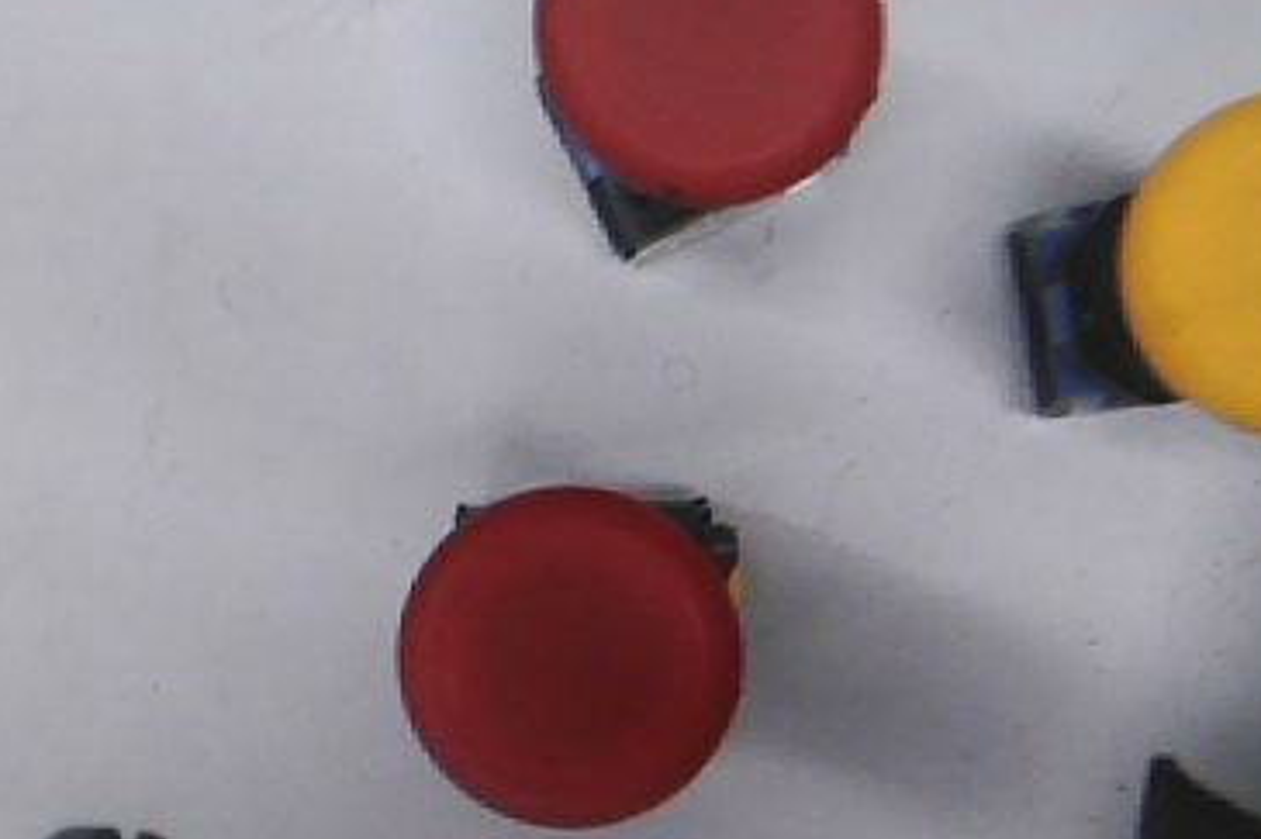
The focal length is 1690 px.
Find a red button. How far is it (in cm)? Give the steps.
Pixel: (571, 650)
Endpoints: (449, 537), (689, 777)
Size in pixels = sqrt((689 - 449)**2 + (777 - 537)**2) = 339 px
Real size ~ 3.8 cm
Distance from the camera = focal length * real size / size in pixels = 1690 * 3.8 / 339 = 18.9 cm
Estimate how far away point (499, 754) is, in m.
0.188
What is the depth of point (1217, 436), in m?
0.261
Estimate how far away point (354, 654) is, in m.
0.264
